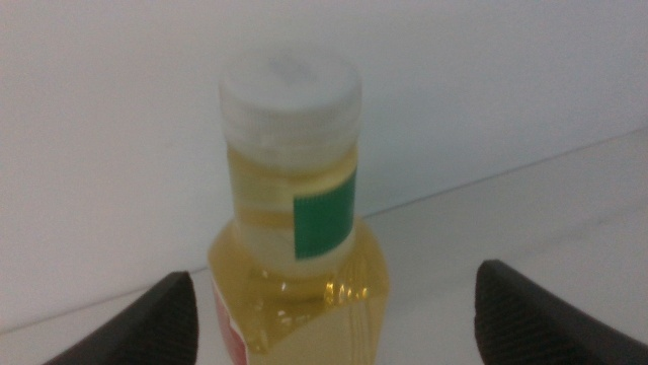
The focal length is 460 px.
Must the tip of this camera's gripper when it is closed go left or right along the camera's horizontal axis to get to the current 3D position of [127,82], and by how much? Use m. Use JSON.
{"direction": "left", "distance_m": 0.105}

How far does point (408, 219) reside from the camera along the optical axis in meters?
0.398

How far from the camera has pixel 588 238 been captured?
15.49 inches

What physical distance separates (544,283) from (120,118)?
31.5 cm

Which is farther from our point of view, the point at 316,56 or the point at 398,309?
the point at 398,309

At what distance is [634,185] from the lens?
0.459 metres

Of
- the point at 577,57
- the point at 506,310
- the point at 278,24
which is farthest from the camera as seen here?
the point at 577,57

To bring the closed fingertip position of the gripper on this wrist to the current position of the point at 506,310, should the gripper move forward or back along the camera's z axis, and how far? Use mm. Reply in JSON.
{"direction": "back", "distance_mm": 19}

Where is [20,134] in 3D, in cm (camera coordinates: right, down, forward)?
(-15.0, -2.4, 22.8)

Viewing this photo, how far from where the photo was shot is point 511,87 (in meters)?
0.372

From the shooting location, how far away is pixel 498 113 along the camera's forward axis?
38.2 cm

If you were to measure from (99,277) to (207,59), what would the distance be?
15.7 centimetres

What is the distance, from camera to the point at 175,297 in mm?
103

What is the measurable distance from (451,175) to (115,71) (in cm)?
27.3

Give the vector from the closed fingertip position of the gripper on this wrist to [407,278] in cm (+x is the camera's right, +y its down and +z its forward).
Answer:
(6.1, 4.2, 23.3)

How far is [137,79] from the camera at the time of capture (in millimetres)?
238

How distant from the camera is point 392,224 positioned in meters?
0.393

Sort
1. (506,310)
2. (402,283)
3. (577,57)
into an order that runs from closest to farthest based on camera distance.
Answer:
(506,310) < (402,283) < (577,57)

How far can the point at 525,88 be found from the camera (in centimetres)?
38.1

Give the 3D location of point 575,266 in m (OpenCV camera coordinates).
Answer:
(0.200, 0.066, 0.365)

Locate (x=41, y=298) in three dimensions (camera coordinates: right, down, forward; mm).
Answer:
(-174, 71, 283)

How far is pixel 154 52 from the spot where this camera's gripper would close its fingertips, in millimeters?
176

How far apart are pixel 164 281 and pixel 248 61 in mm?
176

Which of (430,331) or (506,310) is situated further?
(430,331)

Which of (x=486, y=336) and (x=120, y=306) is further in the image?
(x=120, y=306)

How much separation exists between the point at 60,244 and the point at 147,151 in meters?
0.076

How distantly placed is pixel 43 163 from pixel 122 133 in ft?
0.137
